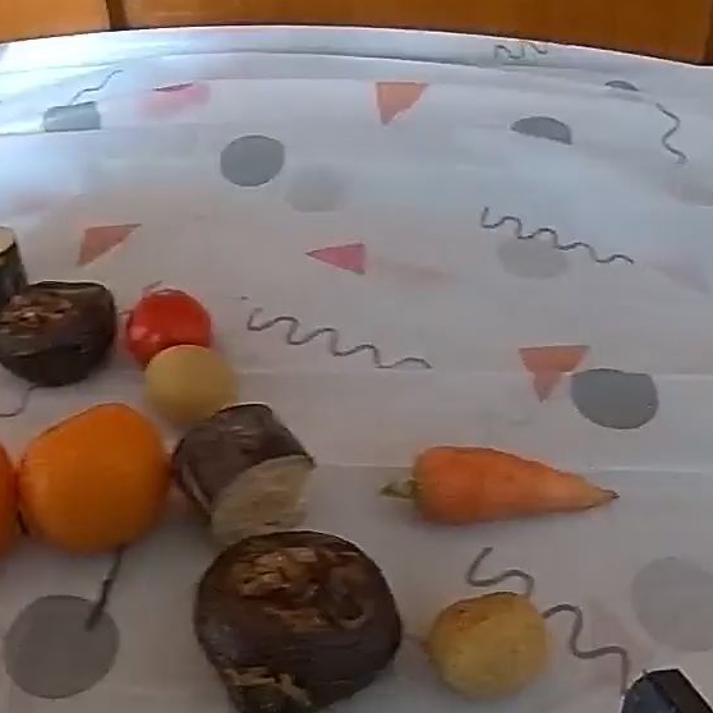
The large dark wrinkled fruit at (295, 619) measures 44 millimeters across.
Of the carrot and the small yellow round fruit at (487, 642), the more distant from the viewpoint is the carrot.
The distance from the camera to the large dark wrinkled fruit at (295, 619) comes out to 169 millimeters.
